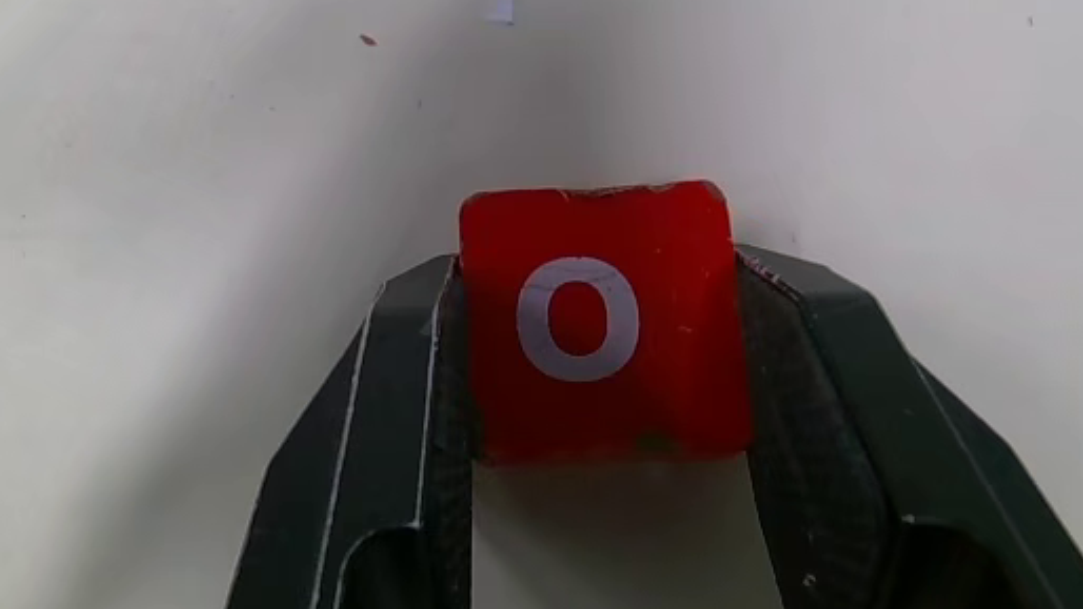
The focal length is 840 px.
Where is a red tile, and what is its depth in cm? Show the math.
Position in the image: (603, 319)
Endpoints: (597, 192), (610, 455)
Size in the image = sqrt((610 - 597)**2 + (455 - 192)**2) = 263 px
Real size ~ 3.0 cm
Distance from the camera = focal length * real size / size in the image = 840 * 3.0 / 263 = 9.6 cm
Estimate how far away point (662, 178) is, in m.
0.11
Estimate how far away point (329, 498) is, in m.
0.06
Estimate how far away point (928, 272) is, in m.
0.10
